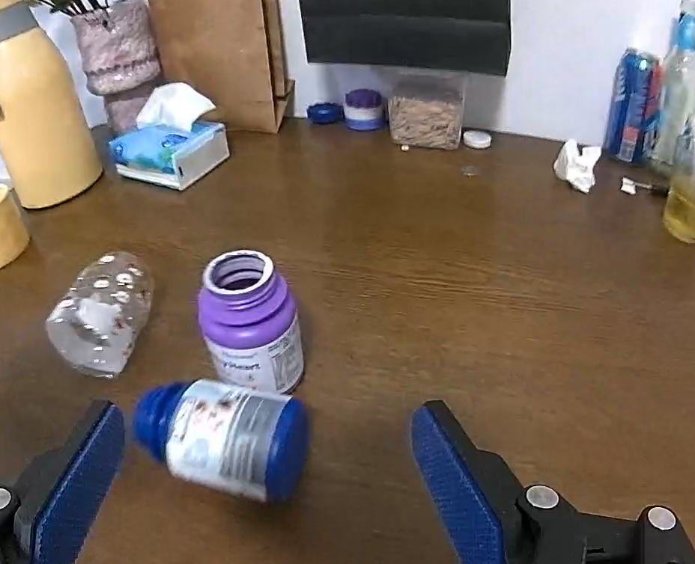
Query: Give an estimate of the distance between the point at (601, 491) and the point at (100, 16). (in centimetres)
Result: 81.3 centimetres
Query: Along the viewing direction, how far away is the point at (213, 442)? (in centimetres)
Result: 23.4 centimetres
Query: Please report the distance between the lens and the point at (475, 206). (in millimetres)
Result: 502 millimetres
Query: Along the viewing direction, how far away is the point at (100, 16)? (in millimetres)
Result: 537 millimetres
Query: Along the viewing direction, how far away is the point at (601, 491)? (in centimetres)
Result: 25.5 centimetres
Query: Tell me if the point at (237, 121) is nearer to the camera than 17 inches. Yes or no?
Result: no
